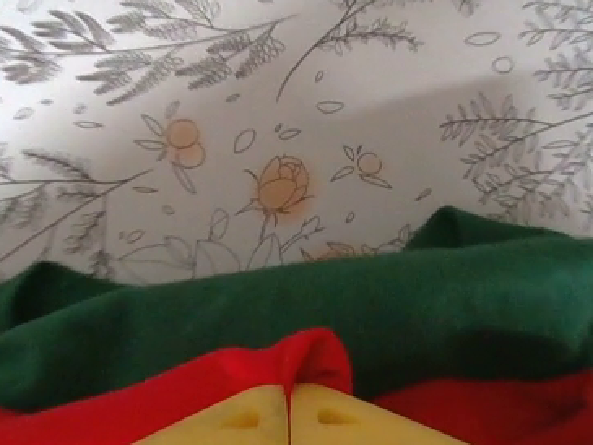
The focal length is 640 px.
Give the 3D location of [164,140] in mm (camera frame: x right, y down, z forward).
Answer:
(-45, -28, 215)

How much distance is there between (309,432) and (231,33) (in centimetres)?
16.7

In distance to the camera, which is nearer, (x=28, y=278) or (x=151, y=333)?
(x=151, y=333)

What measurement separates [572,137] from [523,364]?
84 millimetres

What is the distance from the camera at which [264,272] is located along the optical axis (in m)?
0.17

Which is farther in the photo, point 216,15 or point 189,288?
point 216,15

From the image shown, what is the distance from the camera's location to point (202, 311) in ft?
0.56

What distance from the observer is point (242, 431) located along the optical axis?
78mm

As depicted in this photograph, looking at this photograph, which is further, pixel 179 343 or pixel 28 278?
pixel 28 278

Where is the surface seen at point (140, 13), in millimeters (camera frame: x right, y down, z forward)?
(-55, -73, 217)

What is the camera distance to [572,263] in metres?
0.15

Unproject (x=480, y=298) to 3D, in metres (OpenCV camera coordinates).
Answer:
(0.044, 0.018, 0.155)

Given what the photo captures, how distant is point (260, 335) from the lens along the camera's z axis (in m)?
0.16

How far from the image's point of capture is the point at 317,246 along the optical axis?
21.1 cm

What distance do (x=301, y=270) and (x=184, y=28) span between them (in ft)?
0.33

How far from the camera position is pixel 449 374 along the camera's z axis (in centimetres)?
16.5

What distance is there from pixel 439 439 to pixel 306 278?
94 millimetres

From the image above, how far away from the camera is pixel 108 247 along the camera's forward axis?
214mm

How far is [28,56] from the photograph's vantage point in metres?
0.22

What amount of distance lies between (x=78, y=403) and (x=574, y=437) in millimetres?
115
